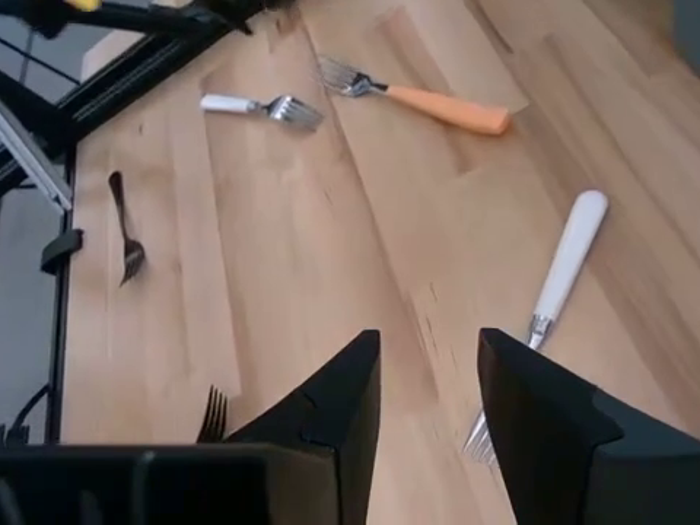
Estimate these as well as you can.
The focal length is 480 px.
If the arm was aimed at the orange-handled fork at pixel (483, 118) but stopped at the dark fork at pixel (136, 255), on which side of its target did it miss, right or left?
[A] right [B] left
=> B
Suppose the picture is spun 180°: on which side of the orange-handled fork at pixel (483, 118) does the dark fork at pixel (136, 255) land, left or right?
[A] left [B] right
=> B
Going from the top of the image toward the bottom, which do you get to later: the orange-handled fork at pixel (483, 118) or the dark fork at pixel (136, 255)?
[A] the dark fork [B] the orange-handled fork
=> A
